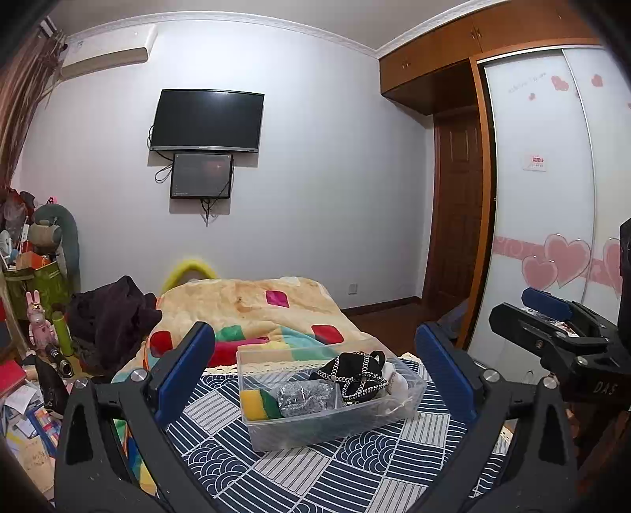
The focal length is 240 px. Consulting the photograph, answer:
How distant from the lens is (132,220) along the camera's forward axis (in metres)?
1.22

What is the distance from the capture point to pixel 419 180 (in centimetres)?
217.5

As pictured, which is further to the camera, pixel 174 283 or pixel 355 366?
pixel 174 283

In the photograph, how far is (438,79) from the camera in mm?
1331

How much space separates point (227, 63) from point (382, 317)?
2440 millimetres

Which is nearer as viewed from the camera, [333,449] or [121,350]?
[333,449]

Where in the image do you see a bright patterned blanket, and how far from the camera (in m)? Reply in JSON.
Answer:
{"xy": [252, 312], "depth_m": 0.760}

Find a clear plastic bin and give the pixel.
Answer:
(316, 428)

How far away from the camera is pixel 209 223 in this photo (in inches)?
57.60

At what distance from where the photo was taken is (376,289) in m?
2.19

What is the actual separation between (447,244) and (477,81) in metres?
1.48

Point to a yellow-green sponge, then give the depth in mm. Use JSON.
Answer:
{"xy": [260, 405], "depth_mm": 225}

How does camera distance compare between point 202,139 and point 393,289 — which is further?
point 393,289

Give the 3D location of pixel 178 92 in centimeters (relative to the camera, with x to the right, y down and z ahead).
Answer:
(-88.4, -104.7, 110.9)

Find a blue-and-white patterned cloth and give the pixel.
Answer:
(316, 474)

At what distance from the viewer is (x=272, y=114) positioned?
4.842ft

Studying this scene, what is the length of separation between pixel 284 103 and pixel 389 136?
991 millimetres

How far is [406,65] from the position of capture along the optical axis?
1449mm

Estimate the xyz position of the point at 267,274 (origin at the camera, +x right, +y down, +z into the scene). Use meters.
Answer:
(-0.351, 0.131, 1.706)

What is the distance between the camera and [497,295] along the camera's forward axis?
108.1 cm

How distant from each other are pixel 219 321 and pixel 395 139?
206.6 cm

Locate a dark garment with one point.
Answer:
(111,316)

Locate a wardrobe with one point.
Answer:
(544, 178)
